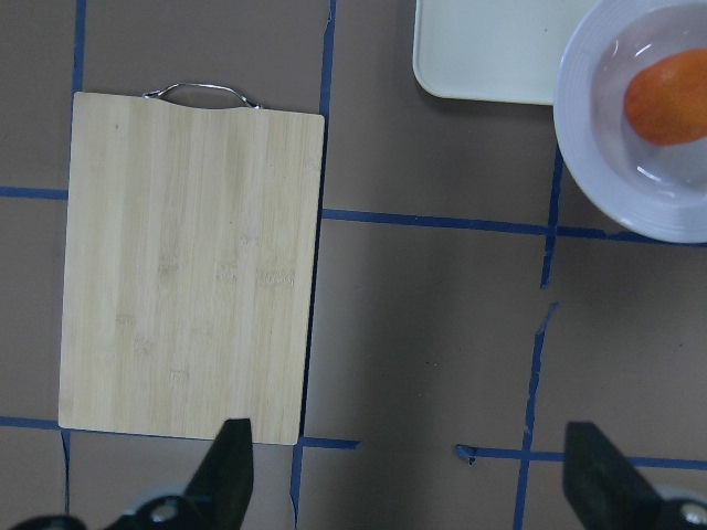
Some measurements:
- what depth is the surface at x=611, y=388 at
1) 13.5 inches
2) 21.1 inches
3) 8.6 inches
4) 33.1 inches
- 2
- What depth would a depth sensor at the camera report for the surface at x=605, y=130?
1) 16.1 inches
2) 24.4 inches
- 1
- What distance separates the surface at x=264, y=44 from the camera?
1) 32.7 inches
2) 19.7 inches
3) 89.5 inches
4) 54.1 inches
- 2
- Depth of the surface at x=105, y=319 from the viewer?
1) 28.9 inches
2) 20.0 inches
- 2
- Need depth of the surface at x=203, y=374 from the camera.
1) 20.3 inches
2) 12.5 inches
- 1
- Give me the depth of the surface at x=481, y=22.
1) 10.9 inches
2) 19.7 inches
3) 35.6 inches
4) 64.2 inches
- 2
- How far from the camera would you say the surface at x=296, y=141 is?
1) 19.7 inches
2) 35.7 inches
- 1
